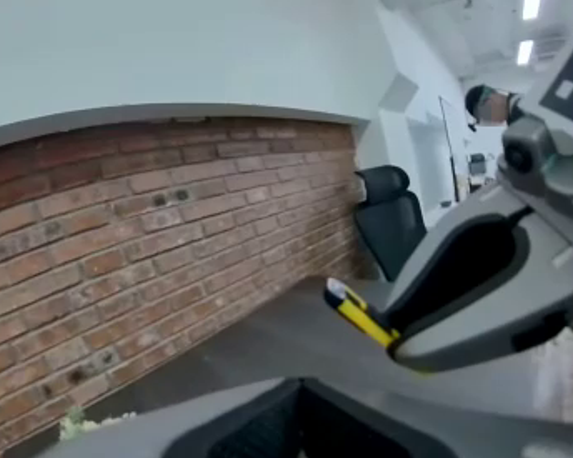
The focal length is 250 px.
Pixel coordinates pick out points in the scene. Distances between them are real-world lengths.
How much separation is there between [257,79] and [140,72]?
1.224 ft

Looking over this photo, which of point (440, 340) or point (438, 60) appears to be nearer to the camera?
point (440, 340)

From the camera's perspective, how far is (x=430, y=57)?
2878 mm

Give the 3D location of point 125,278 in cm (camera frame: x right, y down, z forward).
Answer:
(-42.6, 12.5, 58.8)

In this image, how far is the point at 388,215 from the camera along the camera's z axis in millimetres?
1110

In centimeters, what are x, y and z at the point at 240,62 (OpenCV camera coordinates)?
(-14.3, -53.1, 72.4)

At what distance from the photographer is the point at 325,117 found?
1.098 meters

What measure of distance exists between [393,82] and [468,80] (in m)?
5.604

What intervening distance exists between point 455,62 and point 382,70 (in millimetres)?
4846

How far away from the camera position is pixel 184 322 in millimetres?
683

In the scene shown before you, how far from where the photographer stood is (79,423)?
0.305m

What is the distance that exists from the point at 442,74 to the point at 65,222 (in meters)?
4.708

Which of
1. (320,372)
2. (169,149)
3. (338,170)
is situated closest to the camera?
(320,372)

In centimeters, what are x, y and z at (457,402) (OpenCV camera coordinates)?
(28.5, 28.0, 30.9)

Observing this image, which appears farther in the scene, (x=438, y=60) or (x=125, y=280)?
(x=438, y=60)

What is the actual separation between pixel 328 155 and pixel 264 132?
0.413 metres

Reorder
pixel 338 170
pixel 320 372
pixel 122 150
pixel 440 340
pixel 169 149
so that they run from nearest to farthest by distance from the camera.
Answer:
pixel 440 340 → pixel 320 372 → pixel 122 150 → pixel 169 149 → pixel 338 170

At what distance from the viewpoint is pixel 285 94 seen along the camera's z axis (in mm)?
854

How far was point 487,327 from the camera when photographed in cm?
8.4

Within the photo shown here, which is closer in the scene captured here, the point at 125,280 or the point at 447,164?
the point at 125,280

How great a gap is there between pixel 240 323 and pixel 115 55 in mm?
822

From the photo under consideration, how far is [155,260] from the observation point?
2.132ft

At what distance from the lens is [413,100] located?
75.82 inches
